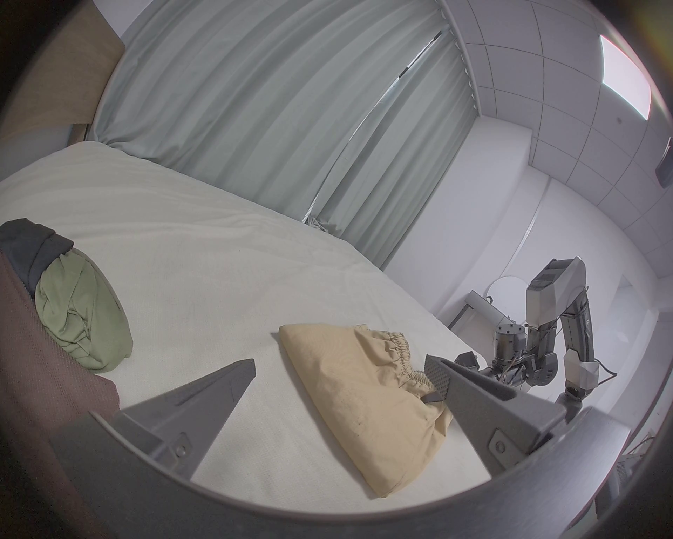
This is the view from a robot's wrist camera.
distance from camera to the surface at (258, 202)	1.063 m
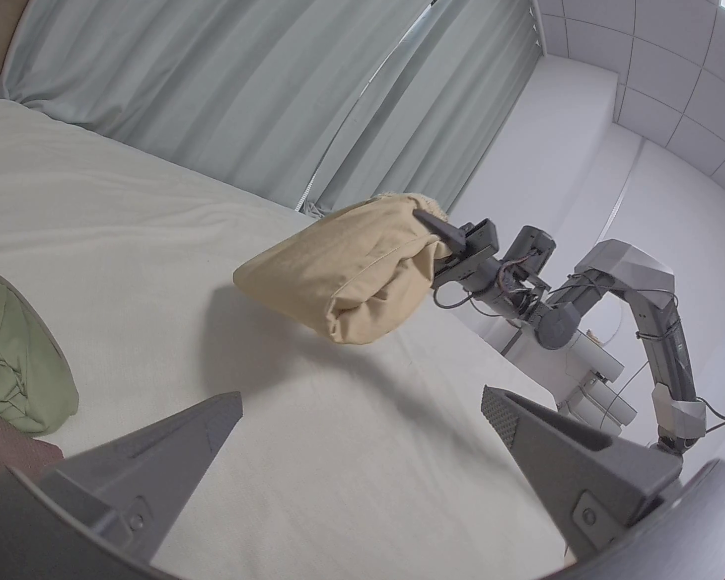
distance from camera to the surface at (430, 72)	1.131 m
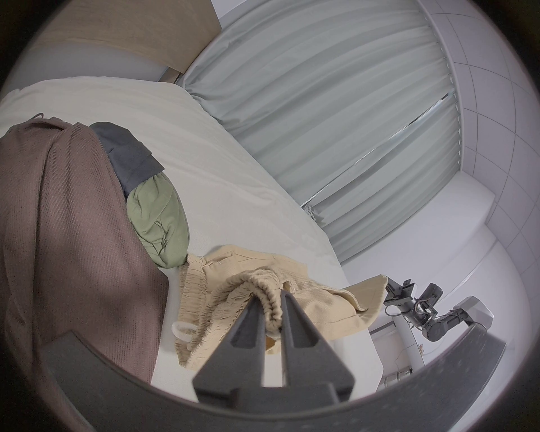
distance from camera to the surface at (198, 115)	0.624 m
